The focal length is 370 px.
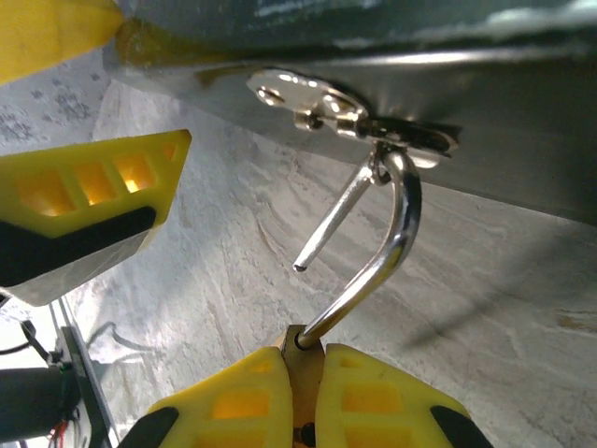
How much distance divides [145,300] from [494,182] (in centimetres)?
26.3

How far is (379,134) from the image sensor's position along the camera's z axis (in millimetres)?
69

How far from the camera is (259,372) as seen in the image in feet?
0.249

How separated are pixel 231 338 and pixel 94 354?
23.4 cm

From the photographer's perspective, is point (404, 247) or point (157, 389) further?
point (157, 389)

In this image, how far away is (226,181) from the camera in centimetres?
22.2

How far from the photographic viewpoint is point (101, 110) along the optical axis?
1.812 ft

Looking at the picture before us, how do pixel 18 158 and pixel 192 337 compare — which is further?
pixel 192 337

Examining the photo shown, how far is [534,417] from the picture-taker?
87mm

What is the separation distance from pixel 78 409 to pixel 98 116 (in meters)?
0.426

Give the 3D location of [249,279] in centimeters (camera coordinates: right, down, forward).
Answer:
(-2.5, 2.8, 18.4)

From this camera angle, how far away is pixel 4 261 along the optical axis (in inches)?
2.71

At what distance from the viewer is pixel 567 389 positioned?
0.275 ft

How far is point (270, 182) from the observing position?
0.187m

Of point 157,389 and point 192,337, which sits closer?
point 192,337

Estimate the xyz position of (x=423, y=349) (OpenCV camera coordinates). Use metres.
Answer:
(0.038, 0.038, 0.111)

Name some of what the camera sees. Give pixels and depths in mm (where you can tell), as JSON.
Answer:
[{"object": "padlock", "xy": [299, 340], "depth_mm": 90}, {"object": "hasp", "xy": [344, 110], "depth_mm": 68}, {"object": "shackle", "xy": [396, 234]}]

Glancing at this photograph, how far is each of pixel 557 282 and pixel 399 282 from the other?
4.5 centimetres
